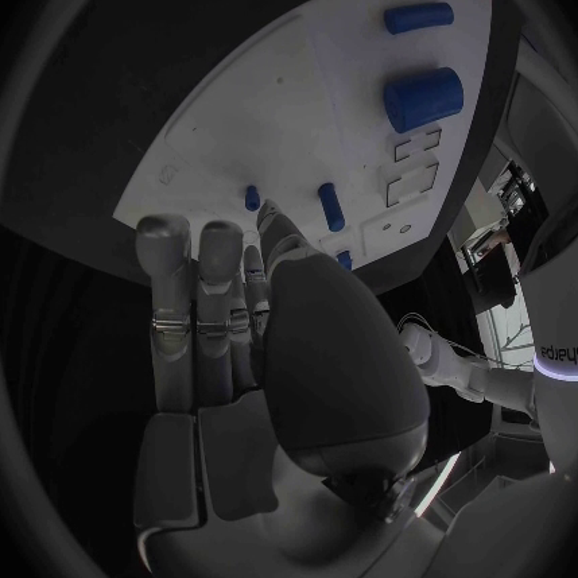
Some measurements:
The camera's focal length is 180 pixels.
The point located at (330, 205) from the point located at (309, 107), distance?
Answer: 7.1 cm.
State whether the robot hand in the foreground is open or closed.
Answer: Open, with fingers extended
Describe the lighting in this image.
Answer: The scene is dim and underexposed, with dark areas around the edges.
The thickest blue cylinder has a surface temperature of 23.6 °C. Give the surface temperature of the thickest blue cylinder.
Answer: 23.6 °C
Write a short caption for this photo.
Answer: Robot hand reaching toward blue pegs on a white board
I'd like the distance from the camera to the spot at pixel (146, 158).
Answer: 10.0 cm.
